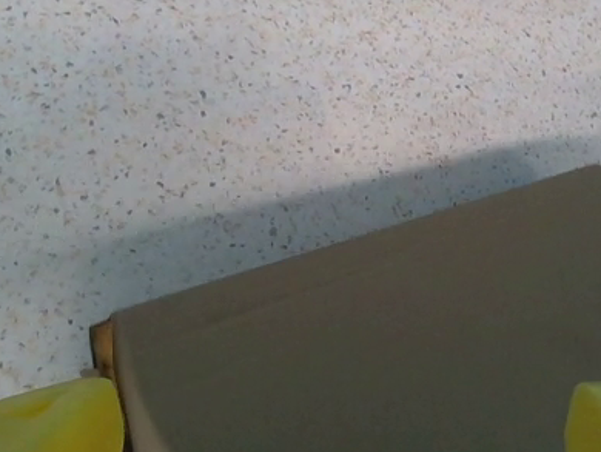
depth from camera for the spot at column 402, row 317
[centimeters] 21.7 cm
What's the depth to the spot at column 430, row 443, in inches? 6.5 in
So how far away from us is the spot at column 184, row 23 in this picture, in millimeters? 334 mm
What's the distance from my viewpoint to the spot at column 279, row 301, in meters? 0.230 m
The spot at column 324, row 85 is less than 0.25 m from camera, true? no
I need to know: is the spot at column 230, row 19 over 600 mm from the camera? no
